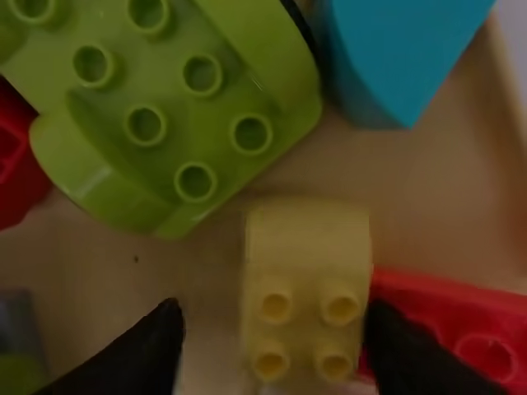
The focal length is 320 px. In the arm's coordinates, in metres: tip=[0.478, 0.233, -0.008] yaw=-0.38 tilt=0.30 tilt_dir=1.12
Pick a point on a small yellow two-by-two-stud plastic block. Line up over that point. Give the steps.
Small yellow two-by-two-stud plastic block: at (305, 247)
Where the gripper would land: (272, 317)
Offset right in the picture ≈ 0.008 m
Offset up in the picture ≈ 0.025 m
Picture right, in the arm's axes = (cos(yaw), sin(yaw)) = (cos(-0.38), sin(-0.38)) = (0.929, -0.371)
Picture up, in the arm's axes = (-sin(yaw), cos(yaw)) = (0.371, 0.929)
Move = offset right × picture right + offset up × picture up = 0.008 × (0.929, -0.371) + 0.025 × (0.371, 0.929) = (0.017, 0.020) m
Target = tip + move = (0.478, 0.233) + (0.017, 0.020) = (0.495, 0.253) m
Distance to move = √(0.017² + 0.020²) = 0.026 m
Lined up already (within 0.02 m)? 0.026 ≥ 0.02, so no
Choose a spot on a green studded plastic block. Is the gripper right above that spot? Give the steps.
Green studded plastic block: at (168, 106)
Where the gripper would land: (272, 317)
Offset right in the picture ≈ -0.022 m
Offset up in the picture ≈ 0.059 m
Picture right, in the arm's axes = (cos(yaw), sin(yaw)) = (cos(-0.38), sin(-0.38)) = (0.929, -0.371)
Picture up, in the arm's axes = (-sin(yaw), cos(yaw)) = (0.371, 0.929)
Move = offset right × picture right + offset up × picture up = -0.022 × (0.929, -0.371) + 0.059 × (0.371, 0.929) = (0.001, 0.063) m
Target = tip + move = (0.478, 0.233) + (0.001, 0.063) = (0.479, 0.296) m
Distance to move = √(0.001² + 0.063²) = 0.063 m
Lined up (within 0.02 m)? 0.063 ≥ 0.02, so no
